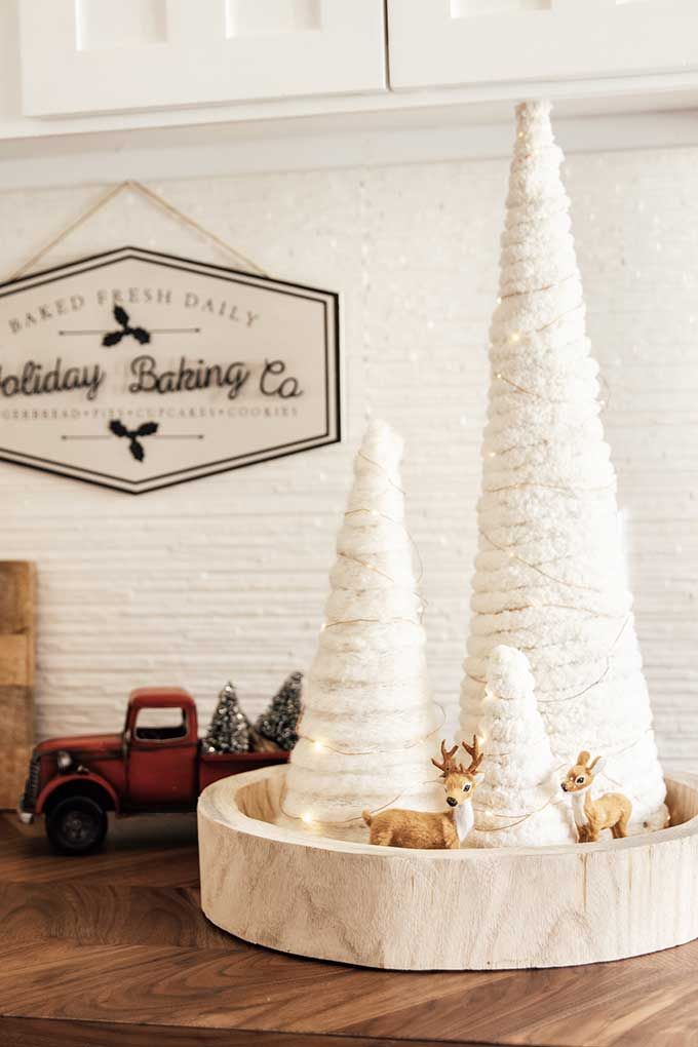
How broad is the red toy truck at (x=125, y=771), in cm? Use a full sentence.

The span of the red toy truck at (x=125, y=771) from edge to edge is 9 centimeters.

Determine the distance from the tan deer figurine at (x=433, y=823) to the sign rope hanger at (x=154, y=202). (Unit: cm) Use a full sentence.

The 3D distance between the tan deer figurine at (x=433, y=823) and the sign rope hanger at (x=154, y=202) comes to 64 centimeters.

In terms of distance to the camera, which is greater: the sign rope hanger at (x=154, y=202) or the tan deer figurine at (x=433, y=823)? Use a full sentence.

Of the sign rope hanger at (x=154, y=202) and the tan deer figurine at (x=433, y=823), the more distant from the viewpoint is the sign rope hanger.

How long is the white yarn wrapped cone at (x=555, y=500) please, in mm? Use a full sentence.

A ruler laid along the white yarn wrapped cone at (x=555, y=500) would read about 469 millimeters.

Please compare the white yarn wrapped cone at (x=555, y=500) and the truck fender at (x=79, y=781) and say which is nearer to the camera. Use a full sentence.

In this photo, of the white yarn wrapped cone at (x=555, y=500) and the truck fender at (x=79, y=781), the one closer to the camera is the white yarn wrapped cone.

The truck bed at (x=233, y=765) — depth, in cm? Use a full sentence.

The estimated depth of the truck bed at (x=233, y=765) from the camera is 126 centimeters.

